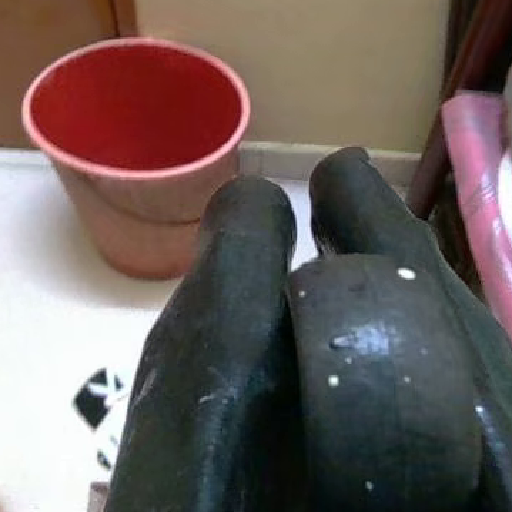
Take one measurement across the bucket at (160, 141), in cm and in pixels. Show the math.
Physical size ≈ 26.9 cm
Opposite edges: (69, 197), (246, 89)
Size in the image = √((246 - 69)² + (197 - 89)²) = 207 px
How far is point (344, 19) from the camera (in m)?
0.812
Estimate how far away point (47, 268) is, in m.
0.910
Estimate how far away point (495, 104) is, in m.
0.689
